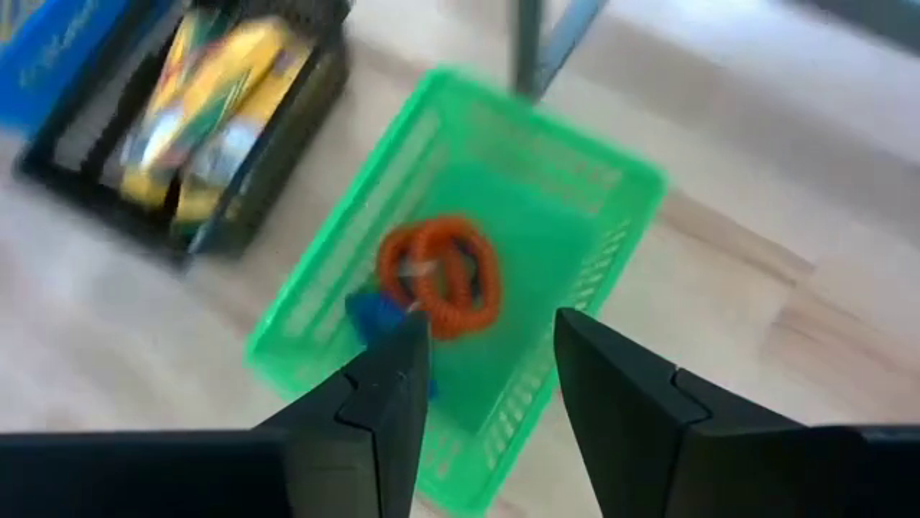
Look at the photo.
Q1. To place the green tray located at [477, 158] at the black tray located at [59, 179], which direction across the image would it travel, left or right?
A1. Left.

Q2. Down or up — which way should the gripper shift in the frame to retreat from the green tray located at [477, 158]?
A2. Down.

